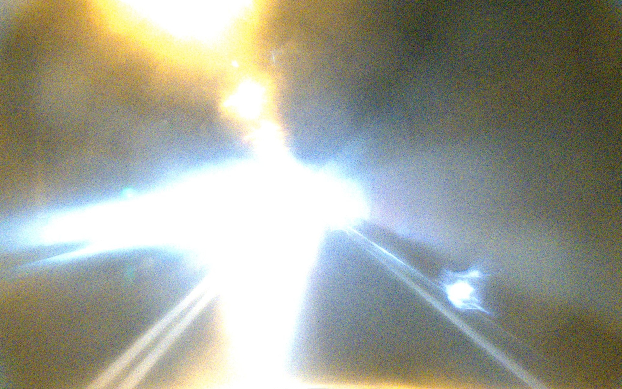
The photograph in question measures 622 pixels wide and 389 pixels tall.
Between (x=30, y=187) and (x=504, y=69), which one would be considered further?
(x=30, y=187)

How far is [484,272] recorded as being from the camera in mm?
9451

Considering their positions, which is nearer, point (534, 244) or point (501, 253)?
point (534, 244)

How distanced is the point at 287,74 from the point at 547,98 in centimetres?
978

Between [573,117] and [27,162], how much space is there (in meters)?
12.1

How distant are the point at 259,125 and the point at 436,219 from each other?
14026mm

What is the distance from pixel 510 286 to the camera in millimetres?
8247

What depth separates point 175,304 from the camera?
7.39m

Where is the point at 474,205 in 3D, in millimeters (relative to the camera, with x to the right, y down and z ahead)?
(3300, 280, 10921)

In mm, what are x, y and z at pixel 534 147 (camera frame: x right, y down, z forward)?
(3457, -664, 8283)

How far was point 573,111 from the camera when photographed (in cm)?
706

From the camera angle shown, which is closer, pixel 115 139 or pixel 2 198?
pixel 2 198

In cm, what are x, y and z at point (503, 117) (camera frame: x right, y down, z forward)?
(341, -129, 953)

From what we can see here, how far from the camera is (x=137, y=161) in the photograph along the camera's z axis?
2095 centimetres

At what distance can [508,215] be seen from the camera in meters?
9.22

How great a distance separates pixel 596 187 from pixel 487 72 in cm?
375

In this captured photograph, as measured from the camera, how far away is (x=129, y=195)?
2136 cm

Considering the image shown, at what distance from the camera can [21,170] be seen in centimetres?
1252

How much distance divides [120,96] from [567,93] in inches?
563

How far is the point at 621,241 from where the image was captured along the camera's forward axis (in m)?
5.98

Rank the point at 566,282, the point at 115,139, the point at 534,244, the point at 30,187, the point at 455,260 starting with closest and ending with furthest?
1. the point at 566,282
2. the point at 534,244
3. the point at 455,260
4. the point at 30,187
5. the point at 115,139

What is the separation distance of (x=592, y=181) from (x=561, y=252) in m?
1.31

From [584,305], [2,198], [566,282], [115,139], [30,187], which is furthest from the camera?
[115,139]
